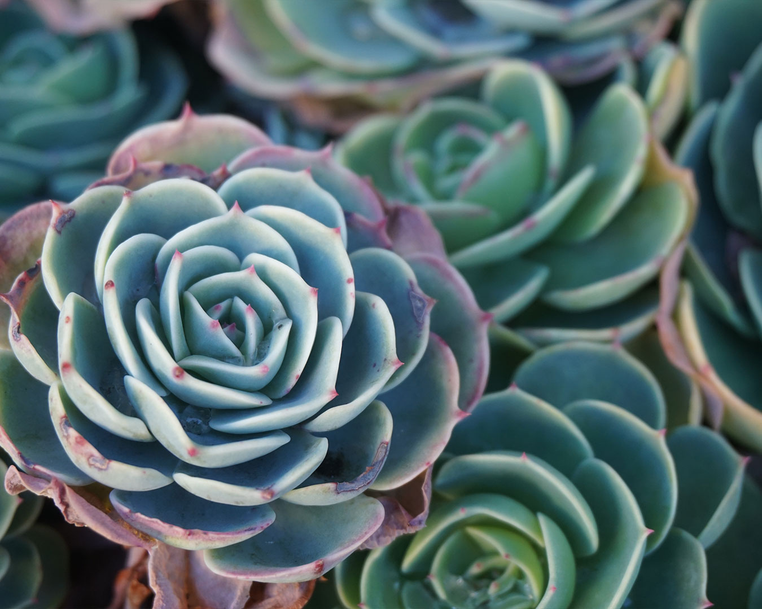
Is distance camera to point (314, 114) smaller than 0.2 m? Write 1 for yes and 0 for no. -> 0
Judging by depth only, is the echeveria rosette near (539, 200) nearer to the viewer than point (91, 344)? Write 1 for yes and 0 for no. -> 0
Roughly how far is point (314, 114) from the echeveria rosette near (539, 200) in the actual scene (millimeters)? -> 87 mm
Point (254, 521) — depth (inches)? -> 8.8 in
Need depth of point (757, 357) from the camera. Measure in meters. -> 0.302 m
